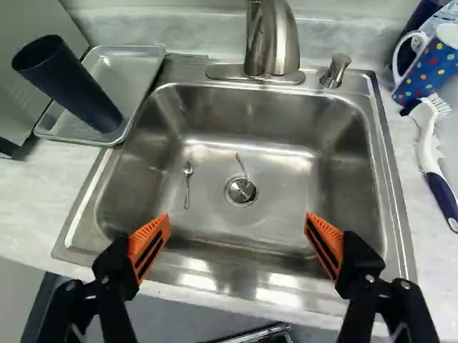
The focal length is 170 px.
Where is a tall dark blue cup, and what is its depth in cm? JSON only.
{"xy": [46, 62], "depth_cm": 24.3}
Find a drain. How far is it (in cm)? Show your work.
Position in the image: (240, 192)
Endpoints: (226, 185), (256, 199)
Span in the image = sqrt((256 - 226)^2 + (199 - 185)^2) = 33 px
Actual span ≈ 10.9 cm
Depth = focal length * actual span / span in the image = 170 * 10.9 / 33 = 56.2 cm
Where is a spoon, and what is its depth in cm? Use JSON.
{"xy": [188, 171], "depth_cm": 57.9}
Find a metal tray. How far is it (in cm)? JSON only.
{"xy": [124, 71], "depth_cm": 48.6}
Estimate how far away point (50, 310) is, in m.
0.087
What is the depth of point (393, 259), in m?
0.278
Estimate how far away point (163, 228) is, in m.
0.169
